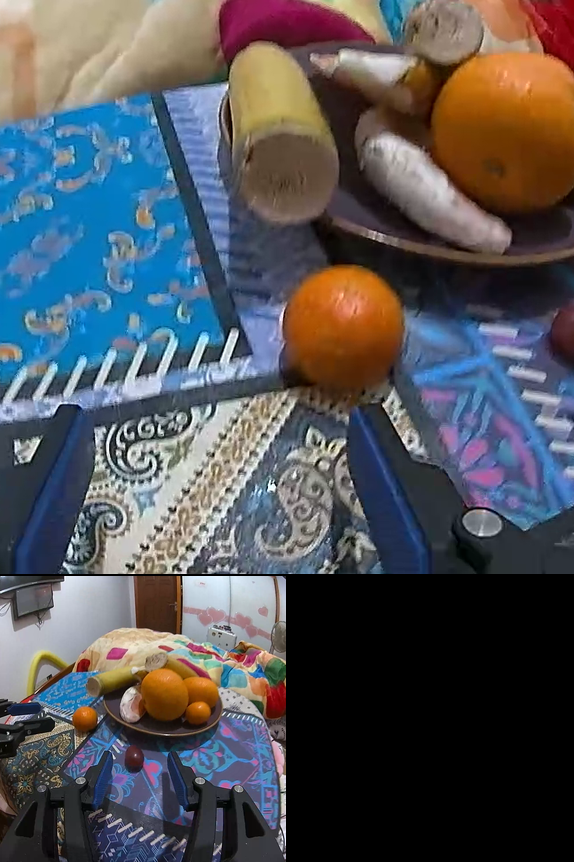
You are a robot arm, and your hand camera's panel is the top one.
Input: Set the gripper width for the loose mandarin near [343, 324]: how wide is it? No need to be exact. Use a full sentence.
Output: A gripper closing on the loose mandarin near [343, 324] needs an opening of about 4 cm.
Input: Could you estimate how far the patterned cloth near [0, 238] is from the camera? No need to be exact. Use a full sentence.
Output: In this image, the depth of the patterned cloth near [0, 238] is roughly 21 cm.
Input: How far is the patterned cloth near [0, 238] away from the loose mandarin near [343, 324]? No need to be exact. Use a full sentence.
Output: Going straight from the patterned cloth near [0, 238] to the loose mandarin near [343, 324] covers 14 cm.
